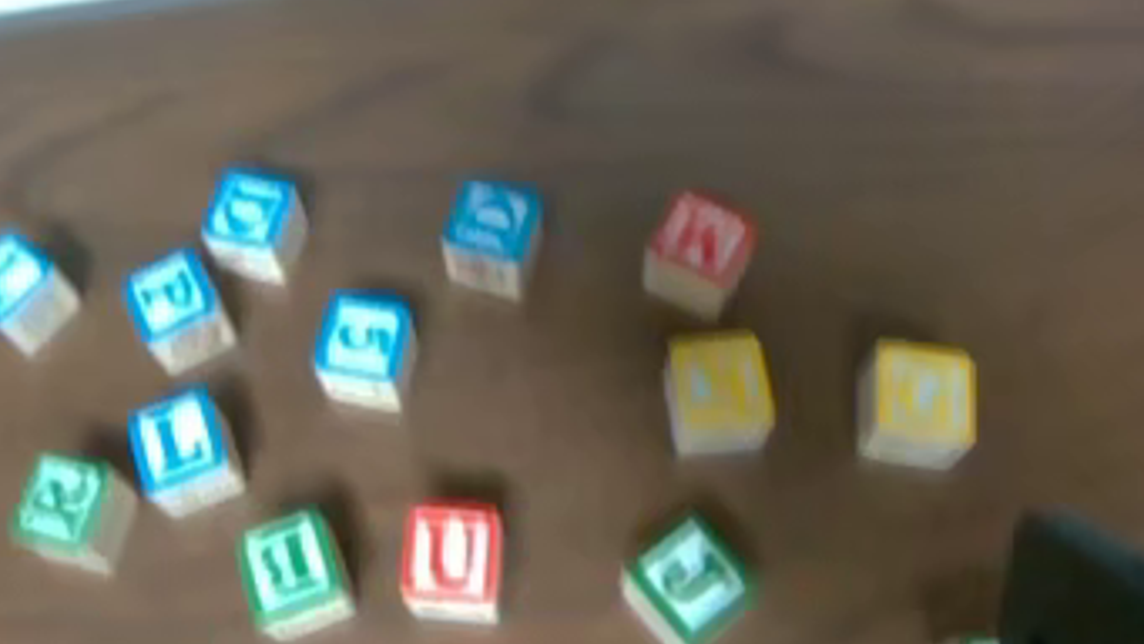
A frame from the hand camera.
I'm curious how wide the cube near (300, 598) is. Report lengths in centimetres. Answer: About 3.2 centimetres.
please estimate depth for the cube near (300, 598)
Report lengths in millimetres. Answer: About 353 millimetres.
